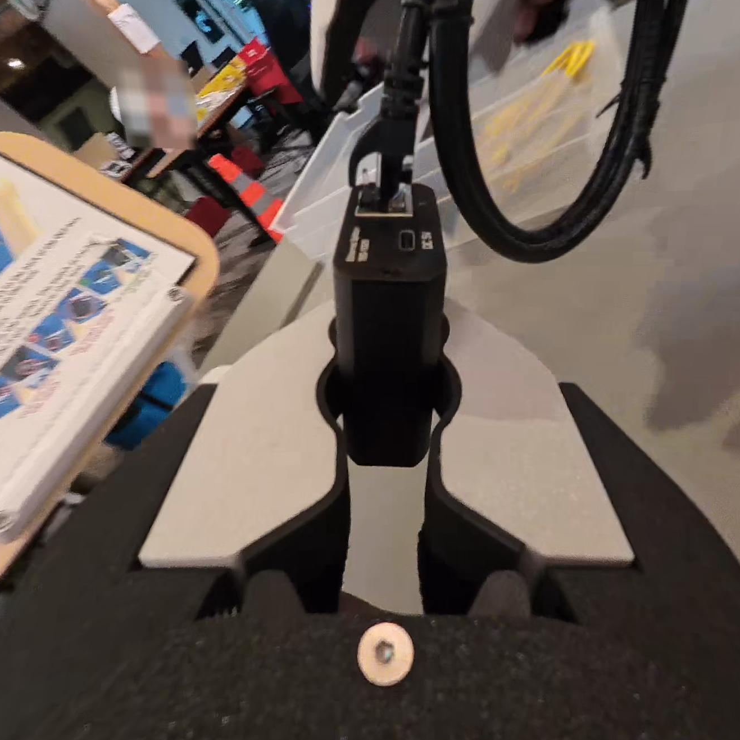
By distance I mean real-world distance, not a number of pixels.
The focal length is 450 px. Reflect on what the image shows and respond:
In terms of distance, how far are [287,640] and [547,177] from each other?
0.338 metres

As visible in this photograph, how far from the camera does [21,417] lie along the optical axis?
34.3 cm

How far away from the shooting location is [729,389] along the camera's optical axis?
7.65 inches

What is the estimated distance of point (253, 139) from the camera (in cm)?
483.4

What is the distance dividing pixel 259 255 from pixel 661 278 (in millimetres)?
3067

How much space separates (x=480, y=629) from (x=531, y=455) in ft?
0.107

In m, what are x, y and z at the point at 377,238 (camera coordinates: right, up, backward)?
(0.002, 0.027, -0.087)

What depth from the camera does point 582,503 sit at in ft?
0.227

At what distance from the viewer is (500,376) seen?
3.72 inches

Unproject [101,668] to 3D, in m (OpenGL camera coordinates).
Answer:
(-0.030, -0.033, -0.055)

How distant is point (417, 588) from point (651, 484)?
19.8 cm

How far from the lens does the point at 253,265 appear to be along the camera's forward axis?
3040mm

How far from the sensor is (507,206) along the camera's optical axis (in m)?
0.343

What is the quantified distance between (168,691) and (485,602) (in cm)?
3.6

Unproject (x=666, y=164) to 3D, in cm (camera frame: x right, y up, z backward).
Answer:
(20.3, 14.2, -28.7)

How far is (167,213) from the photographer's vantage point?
418mm

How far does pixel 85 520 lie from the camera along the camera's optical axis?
0.233 ft
